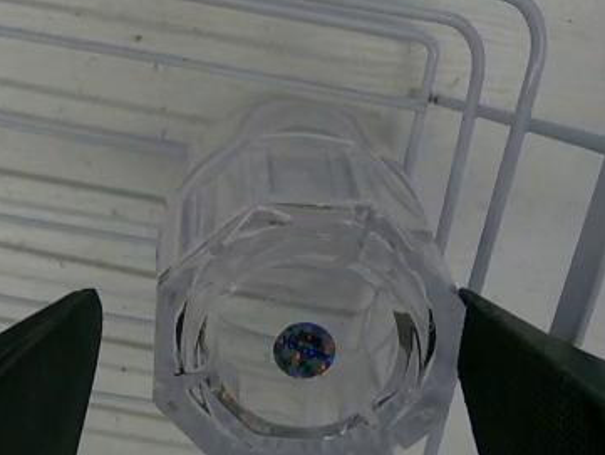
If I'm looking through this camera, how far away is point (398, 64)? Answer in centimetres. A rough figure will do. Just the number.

23

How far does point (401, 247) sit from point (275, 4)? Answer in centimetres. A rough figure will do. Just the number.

12

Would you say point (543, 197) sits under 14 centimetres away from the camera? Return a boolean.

false

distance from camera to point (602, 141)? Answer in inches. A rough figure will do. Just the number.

9

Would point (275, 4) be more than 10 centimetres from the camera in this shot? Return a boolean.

true

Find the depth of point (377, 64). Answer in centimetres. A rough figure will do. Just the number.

23

